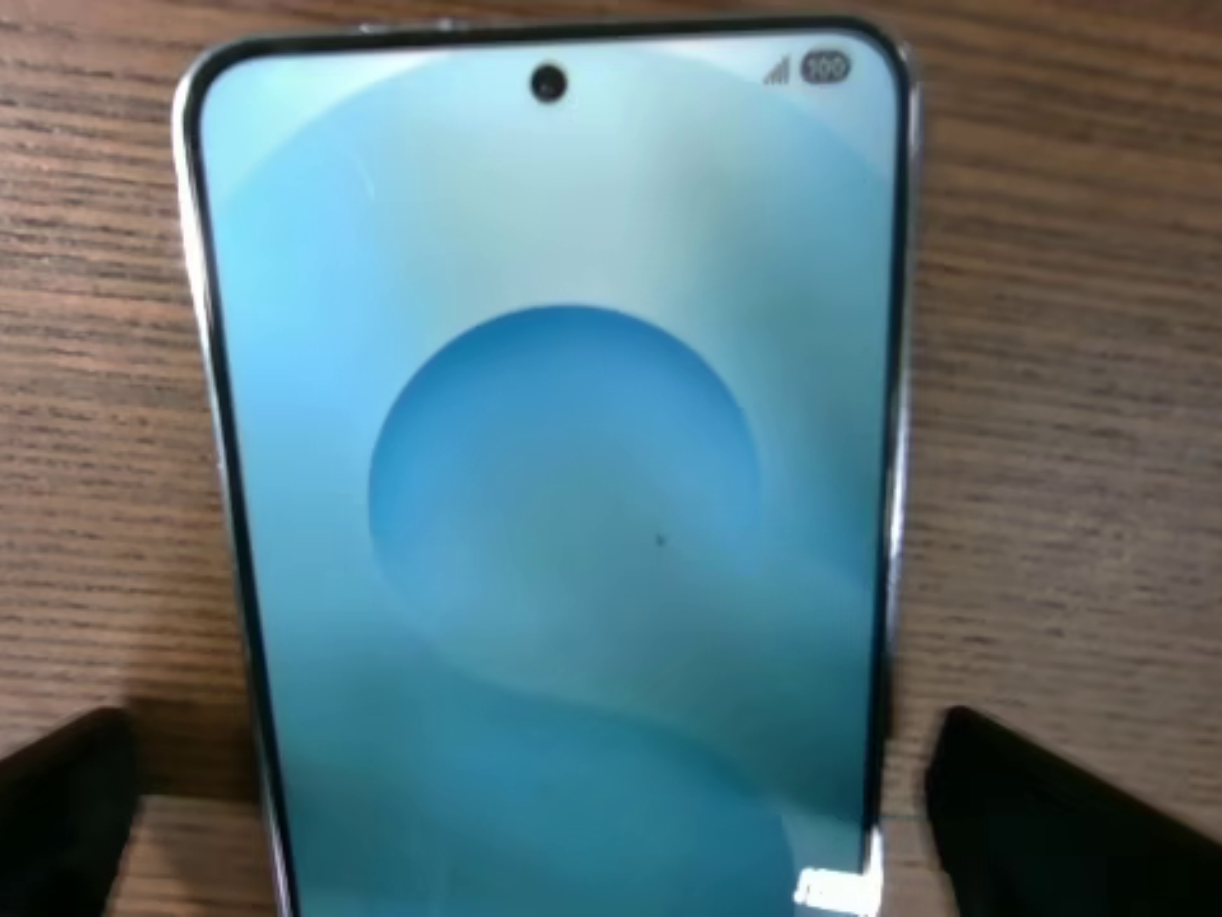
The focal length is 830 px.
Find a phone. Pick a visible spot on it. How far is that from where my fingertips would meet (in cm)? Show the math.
Where the fingertips would meet: pixel (530, 753), depth ≈ 9.5 cm
Phone: pixel (551, 227), depth ≈ 8.1 cm
Ahead = object depth - fingertip depth = 8.1 - 9.5 = -1.4 cm
Right of the fingertips ≈ 0.2 cm
Down from the fingertips ≈ -5.7 cm
Distance = √(ahead² + right² + down²) = √((-1.4)² + 0.2² + (-5.7)²) = 5.9 cm
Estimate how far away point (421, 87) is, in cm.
7.8
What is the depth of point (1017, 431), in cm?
9.8
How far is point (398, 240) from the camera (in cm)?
8.1
